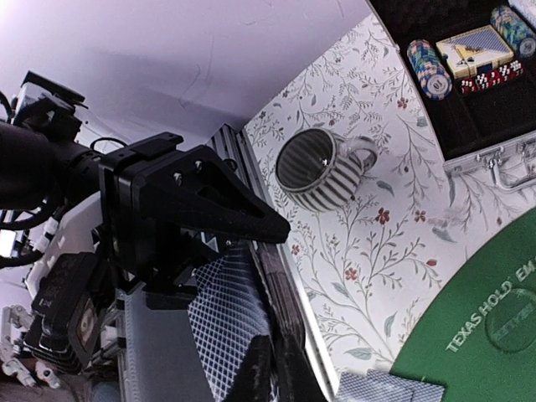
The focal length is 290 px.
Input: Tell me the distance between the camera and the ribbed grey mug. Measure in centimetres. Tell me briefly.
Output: The ribbed grey mug sits about 30.3 cm away.
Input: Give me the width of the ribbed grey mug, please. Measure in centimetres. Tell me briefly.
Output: 10.6 cm or so.
